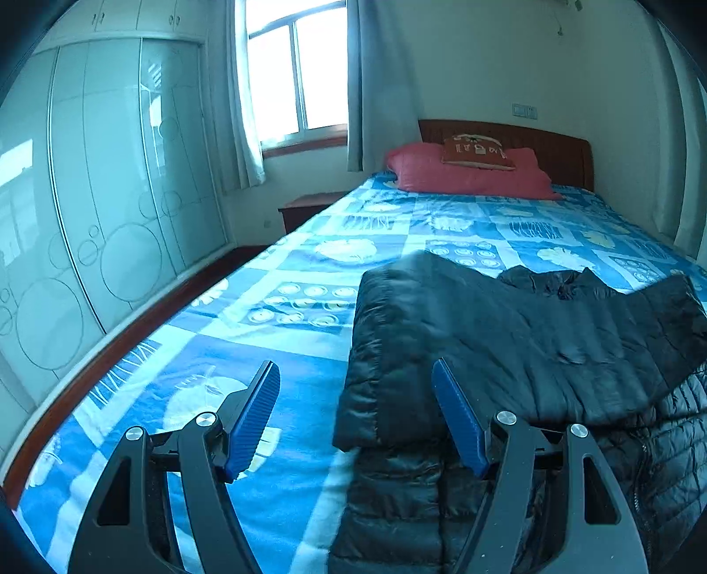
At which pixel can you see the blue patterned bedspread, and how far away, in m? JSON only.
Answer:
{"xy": [283, 309], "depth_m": 0.380}

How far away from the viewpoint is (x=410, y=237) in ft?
2.02

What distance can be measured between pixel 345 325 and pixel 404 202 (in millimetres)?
737

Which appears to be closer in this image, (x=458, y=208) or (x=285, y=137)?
(x=458, y=208)

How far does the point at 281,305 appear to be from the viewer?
392 millimetres

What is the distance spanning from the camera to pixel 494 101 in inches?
45.37

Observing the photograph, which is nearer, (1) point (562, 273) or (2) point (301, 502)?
(2) point (301, 502)

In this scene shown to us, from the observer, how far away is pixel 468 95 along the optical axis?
46.55 inches

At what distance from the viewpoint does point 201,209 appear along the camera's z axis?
1.81 m

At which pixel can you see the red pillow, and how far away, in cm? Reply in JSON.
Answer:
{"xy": [469, 177], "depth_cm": 105.9}

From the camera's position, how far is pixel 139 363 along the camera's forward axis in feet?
0.91

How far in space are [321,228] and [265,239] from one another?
1511 mm

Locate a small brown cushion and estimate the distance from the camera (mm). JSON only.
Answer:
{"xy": [480, 152], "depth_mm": 1052}

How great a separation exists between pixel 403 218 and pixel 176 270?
168.6 cm

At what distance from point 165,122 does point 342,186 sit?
1.44m

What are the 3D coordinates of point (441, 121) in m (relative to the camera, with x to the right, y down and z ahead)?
(0.508, -1.028, 1.294)

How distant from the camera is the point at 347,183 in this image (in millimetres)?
1657

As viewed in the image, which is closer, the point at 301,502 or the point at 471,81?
the point at 301,502

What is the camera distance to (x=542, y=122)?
109.8 cm

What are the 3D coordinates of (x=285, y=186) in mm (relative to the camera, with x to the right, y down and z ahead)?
(-504, -789, 1792)

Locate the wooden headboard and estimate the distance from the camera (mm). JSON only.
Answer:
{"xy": [553, 150], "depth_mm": 1119}
